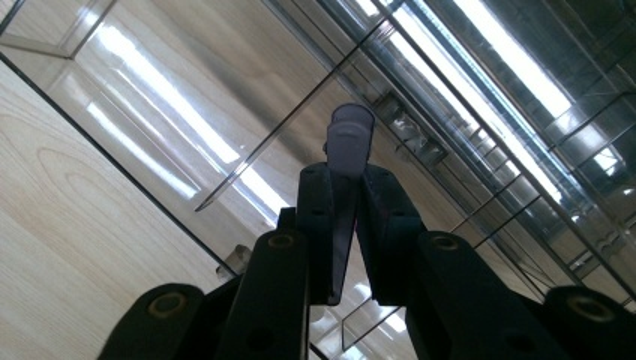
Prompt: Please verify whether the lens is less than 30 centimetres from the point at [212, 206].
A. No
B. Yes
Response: B.

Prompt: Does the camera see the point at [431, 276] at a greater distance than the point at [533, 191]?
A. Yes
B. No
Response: B.

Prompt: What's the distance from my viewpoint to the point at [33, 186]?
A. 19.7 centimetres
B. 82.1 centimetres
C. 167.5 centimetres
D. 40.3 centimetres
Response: A.

